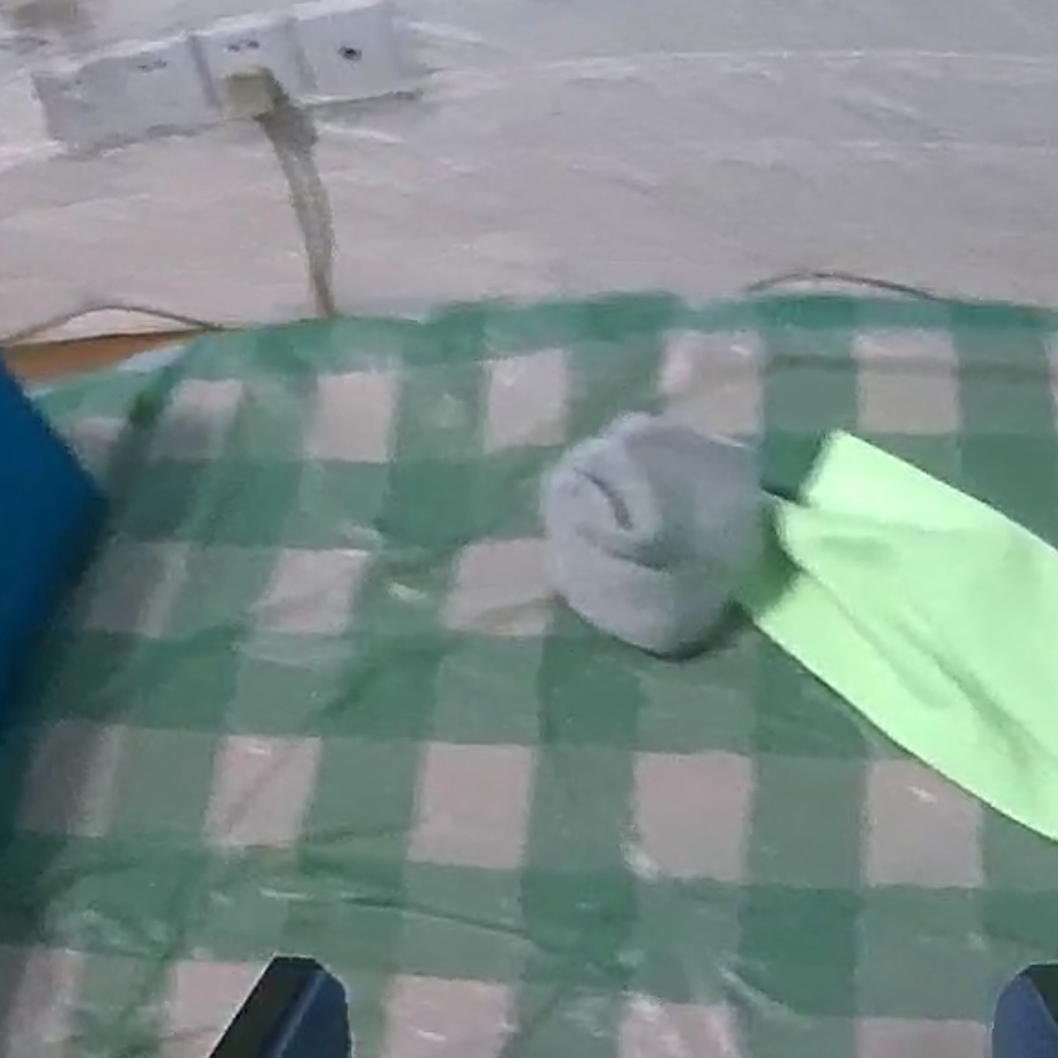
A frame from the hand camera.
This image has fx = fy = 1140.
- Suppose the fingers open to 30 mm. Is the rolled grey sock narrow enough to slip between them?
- No.
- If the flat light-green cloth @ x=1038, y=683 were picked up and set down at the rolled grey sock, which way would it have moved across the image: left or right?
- Left.
